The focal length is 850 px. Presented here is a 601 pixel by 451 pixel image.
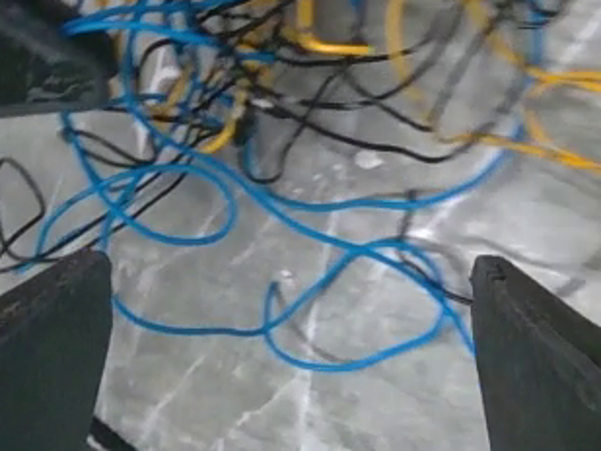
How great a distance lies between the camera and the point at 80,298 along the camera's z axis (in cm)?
13.0

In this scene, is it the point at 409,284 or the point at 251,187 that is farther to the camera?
the point at 251,187

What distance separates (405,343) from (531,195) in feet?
0.182

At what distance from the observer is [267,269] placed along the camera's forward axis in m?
0.259

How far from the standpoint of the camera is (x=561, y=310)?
0.370ft

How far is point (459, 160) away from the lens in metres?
0.215

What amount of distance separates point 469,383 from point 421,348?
1.6 centimetres

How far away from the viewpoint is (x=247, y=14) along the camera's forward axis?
0.236 meters

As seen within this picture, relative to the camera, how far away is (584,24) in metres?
0.191

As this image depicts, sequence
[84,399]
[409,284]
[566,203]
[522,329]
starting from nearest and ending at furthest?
1. [522,329]
2. [84,399]
3. [566,203]
4. [409,284]

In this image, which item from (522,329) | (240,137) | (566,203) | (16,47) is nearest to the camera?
(522,329)

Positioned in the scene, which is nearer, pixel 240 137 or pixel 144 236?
pixel 240 137

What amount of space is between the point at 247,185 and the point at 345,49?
2.12 inches

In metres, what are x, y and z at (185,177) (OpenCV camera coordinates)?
(-0.037, -0.016, 0.273)

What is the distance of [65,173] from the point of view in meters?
0.310

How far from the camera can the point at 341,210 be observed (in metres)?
0.239

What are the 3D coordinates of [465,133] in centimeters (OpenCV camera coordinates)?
(4.2, -2.4, 21.3)

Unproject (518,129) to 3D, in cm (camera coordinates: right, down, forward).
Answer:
(5.3, -2.4, 20.4)

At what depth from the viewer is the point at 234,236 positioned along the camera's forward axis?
26.5 cm

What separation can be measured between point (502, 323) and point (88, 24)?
11.5cm

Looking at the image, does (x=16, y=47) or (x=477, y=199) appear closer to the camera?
(x=16, y=47)

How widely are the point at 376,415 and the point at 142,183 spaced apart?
108 mm

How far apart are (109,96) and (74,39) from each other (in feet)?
0.052
